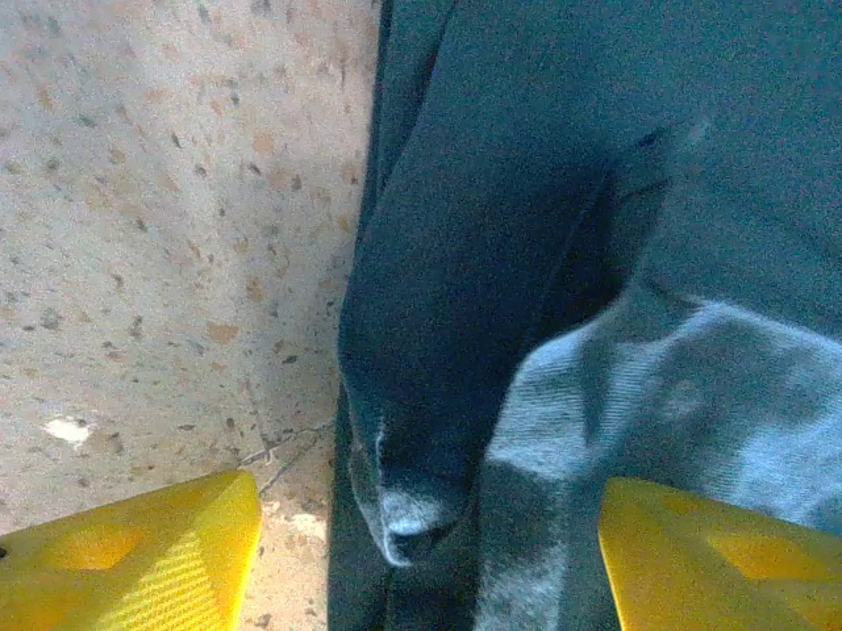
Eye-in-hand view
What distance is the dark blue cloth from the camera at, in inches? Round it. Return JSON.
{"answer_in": 4}
